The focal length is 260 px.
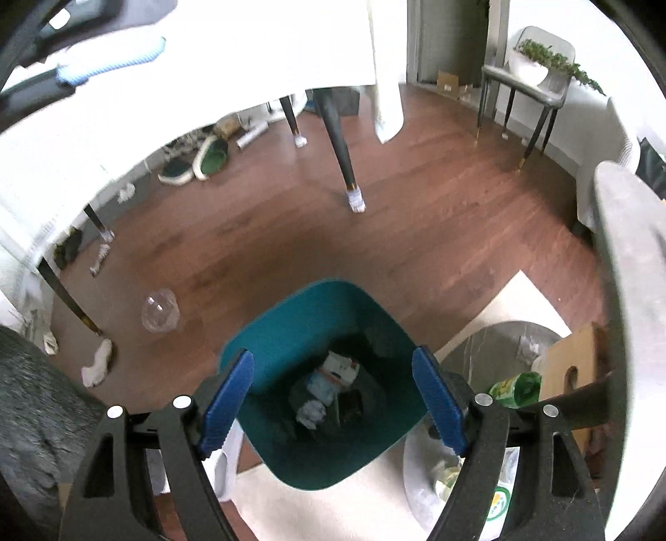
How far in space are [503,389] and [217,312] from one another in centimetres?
67.7

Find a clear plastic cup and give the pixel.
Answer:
(160,310)

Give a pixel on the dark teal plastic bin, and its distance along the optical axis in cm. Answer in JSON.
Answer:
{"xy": [287, 329], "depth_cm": 38.4}

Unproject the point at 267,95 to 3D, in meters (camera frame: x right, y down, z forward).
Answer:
(-0.115, -0.328, 0.355)

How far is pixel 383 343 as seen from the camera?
0.375 m

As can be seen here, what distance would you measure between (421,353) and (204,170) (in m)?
1.203

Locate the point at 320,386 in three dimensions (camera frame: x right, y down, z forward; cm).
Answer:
(-2.4, 22.0, 50.4)

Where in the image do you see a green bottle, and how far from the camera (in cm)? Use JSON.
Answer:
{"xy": [516, 387], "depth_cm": 27.2}

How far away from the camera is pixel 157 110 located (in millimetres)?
284

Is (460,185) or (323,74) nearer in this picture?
(323,74)

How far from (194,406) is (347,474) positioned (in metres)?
0.225

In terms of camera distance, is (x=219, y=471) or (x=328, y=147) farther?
(x=328, y=147)

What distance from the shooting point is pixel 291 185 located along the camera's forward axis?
0.906 metres

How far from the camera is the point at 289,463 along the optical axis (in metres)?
0.266

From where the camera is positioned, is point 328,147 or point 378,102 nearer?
point 378,102

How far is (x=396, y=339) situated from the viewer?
0.322 meters

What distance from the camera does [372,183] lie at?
875 millimetres

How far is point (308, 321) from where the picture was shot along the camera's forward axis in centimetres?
40.2

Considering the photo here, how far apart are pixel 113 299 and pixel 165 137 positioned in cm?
72.9

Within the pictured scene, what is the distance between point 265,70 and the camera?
12.40 inches
